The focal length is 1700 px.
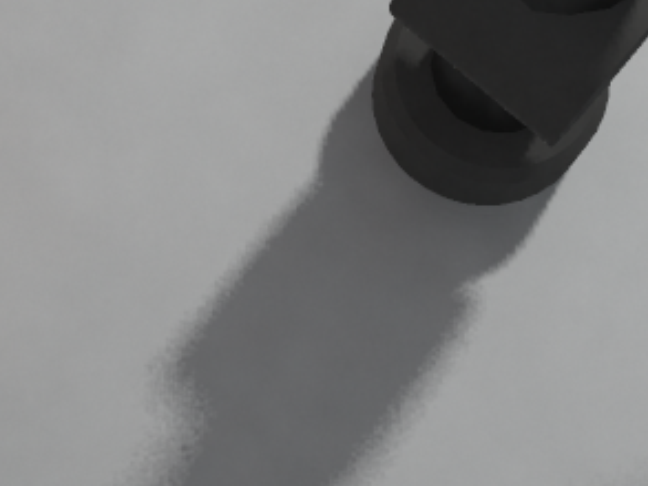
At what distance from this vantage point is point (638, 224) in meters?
0.582

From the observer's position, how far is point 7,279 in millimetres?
559

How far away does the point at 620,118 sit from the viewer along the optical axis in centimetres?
59.0

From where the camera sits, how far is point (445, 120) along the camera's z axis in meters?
0.548

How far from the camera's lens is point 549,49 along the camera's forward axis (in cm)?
47.1

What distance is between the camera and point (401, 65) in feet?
1.808
